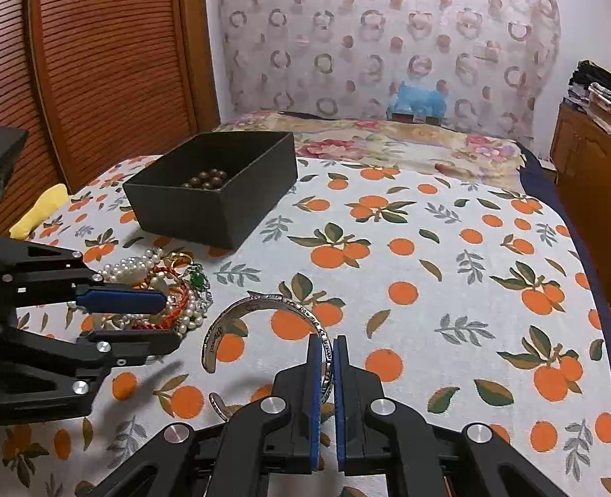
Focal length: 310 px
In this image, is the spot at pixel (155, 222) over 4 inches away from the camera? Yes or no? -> Yes.
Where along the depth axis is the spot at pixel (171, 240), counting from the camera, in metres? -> 0.274 metres.
